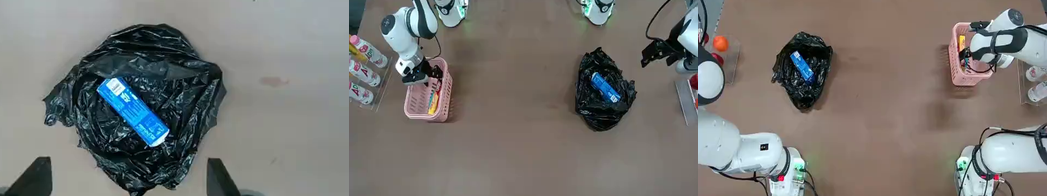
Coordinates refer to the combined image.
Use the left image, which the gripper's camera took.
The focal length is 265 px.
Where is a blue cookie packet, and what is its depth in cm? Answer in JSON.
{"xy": [134, 112], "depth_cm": 57.2}
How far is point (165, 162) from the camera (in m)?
0.633
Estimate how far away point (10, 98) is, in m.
0.634
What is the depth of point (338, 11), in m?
0.594
